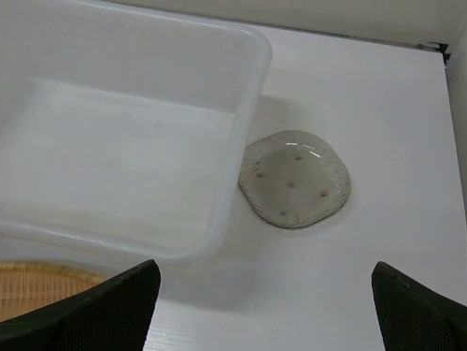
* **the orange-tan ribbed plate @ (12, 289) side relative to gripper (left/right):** left
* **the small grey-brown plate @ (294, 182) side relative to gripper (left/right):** right
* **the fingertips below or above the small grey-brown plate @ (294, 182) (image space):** below
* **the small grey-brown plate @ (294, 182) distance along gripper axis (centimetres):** 28
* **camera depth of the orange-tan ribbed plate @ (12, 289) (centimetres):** 40
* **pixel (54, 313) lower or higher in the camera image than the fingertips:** lower
